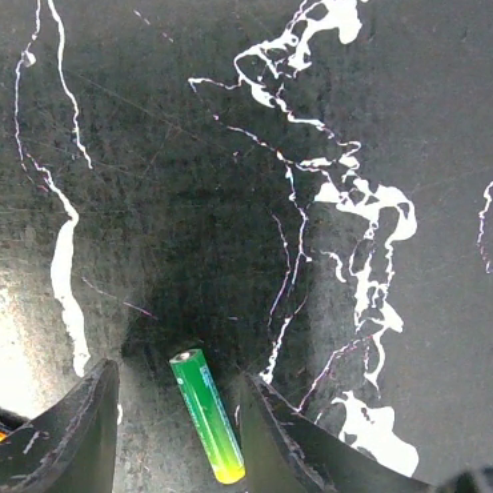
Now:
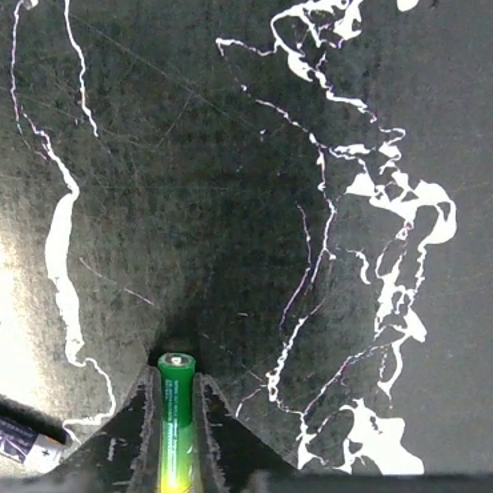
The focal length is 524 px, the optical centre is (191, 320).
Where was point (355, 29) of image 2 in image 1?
[306, 62]
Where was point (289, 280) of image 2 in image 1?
[272, 283]
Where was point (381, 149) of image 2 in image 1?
[341, 161]
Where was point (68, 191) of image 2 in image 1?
[69, 218]
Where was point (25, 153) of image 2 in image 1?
[30, 188]
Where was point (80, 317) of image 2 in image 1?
[85, 332]
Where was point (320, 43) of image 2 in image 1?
[278, 75]
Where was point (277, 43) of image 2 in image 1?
[241, 78]
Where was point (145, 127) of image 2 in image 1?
[133, 157]
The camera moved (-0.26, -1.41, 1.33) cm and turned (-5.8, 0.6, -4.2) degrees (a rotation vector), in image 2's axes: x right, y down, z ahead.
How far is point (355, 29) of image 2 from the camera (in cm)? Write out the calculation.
Same point in image 1: (306, 62)
Lens distortion: small
Corrected for the turn = (306, 62) rotated by (5.8, -0.6, 4.2) degrees = (328, 3)
Shift in x = 328 - 355 = -27 px
Pixels from centre = 328 - 191 = 137 px
Depth = (focal length × move right - pixels from centre × move ahead) / shift = (524 × (-0.26) - 137 × 1.33) / (-27) = (-136.24 - 182.21) / (-27) = -318.45 / (-27) = 11.8 cm
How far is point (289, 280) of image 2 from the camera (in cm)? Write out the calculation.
Same point in image 1: (272, 283)
Lens distortion: small
Corrected for the turn = (272, 283) rotated by (5.8, -0.6, 4.2) degrees = (272, 235)
Shift in y = 235 - 280 = -45 px
Pixels from centre = 235 - 320 = -85 px
Depth = (focal length × move down - pixels from centre × move ahead) / shift = (524 × (-1.41) - (-85) × 1.33) / (-45) = (-738.84 - (-113.05)) / (-45) = -625.79 / (-45) = 13.9 cm
